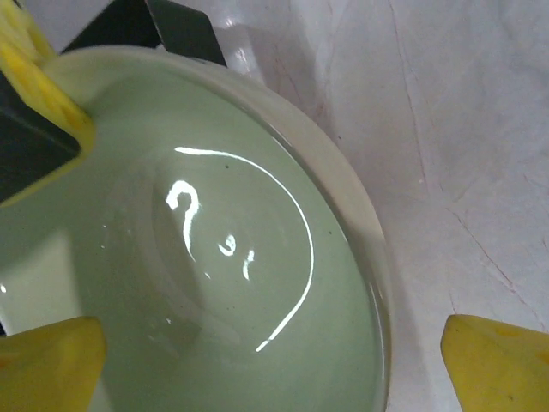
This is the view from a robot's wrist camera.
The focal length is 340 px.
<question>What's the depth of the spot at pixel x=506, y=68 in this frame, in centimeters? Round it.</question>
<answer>I'd say 16 cm.</answer>
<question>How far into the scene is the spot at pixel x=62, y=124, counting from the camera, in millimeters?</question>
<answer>Looks like 87 mm.</answer>
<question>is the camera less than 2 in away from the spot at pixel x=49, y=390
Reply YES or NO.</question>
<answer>NO</answer>
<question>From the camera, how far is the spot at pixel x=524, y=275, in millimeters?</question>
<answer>Looks like 178 mm.</answer>
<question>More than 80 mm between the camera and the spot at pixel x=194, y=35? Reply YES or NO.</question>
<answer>YES</answer>
